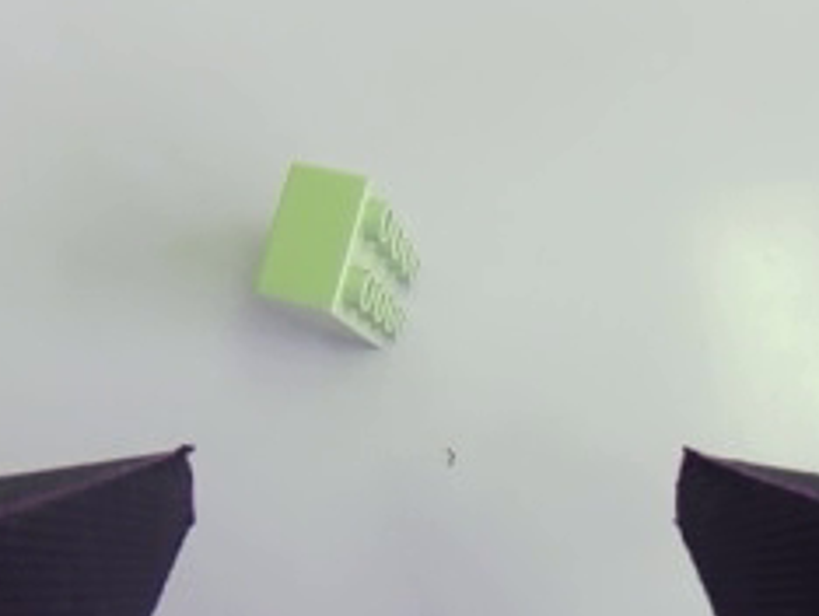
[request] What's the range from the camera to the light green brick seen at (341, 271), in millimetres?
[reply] ~168 mm
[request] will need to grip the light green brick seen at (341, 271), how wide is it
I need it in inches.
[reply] ~1.2 in
